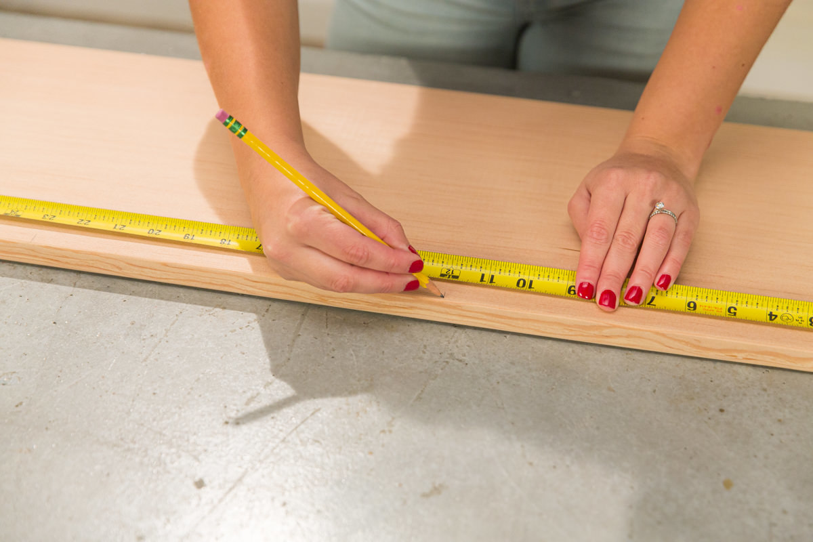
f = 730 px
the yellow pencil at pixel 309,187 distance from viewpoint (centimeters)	45.1
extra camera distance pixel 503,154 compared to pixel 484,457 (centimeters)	15.0
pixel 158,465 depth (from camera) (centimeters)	44.3
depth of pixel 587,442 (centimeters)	45.5
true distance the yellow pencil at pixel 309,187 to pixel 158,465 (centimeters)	19.3
